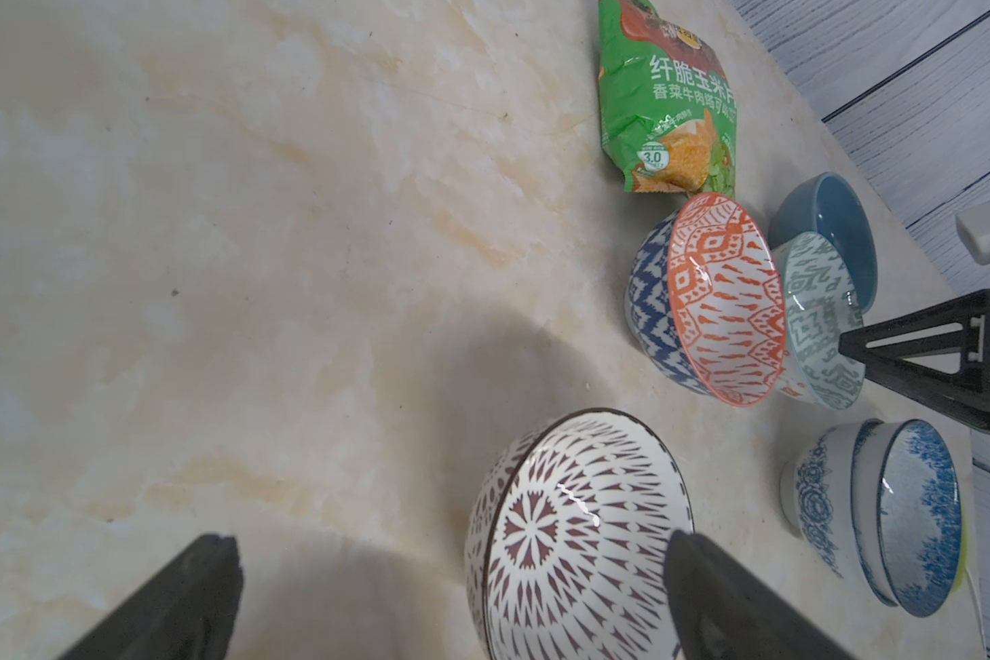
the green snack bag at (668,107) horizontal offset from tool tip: 14.8 centimeters right
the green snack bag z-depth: 28.6 centimeters
